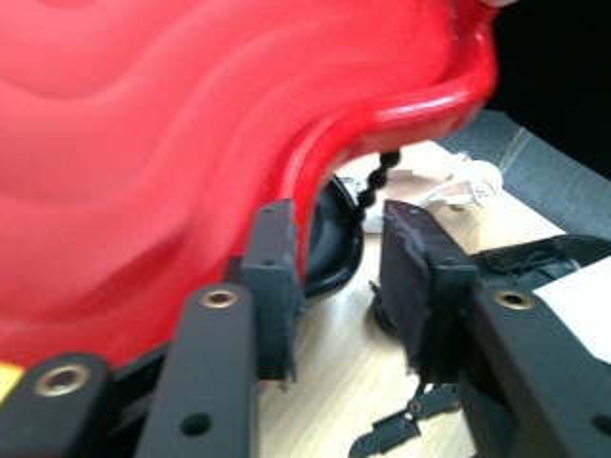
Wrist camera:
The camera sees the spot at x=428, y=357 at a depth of 3 inches.
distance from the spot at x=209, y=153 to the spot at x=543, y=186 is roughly 63 inches
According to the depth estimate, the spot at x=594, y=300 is 7 inches from the camera.
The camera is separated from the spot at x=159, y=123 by 5 inches.
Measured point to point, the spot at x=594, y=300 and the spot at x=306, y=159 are 5 inches apart.
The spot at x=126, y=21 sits 5 inches from the camera.
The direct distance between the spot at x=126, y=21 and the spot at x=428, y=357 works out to 5 inches.
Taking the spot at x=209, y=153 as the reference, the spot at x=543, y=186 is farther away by 53 inches.
